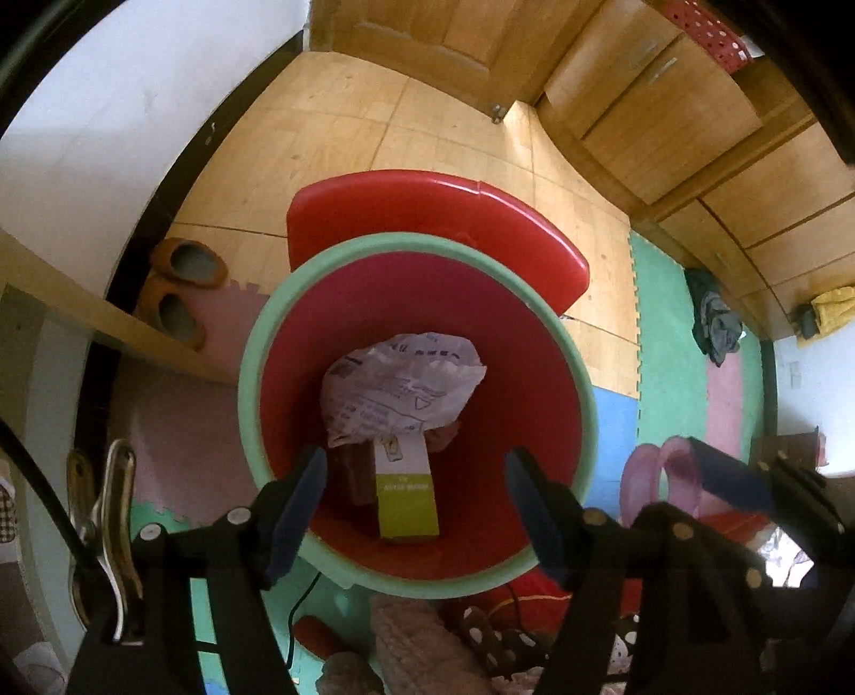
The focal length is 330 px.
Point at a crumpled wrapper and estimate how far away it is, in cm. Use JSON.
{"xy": [398, 385], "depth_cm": 29.3}
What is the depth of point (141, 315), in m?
0.560
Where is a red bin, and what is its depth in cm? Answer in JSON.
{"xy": [534, 385], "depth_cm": 27.9}
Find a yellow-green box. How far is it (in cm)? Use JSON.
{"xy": [405, 495], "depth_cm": 26.6}
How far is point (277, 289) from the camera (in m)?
0.179
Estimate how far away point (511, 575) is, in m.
0.166
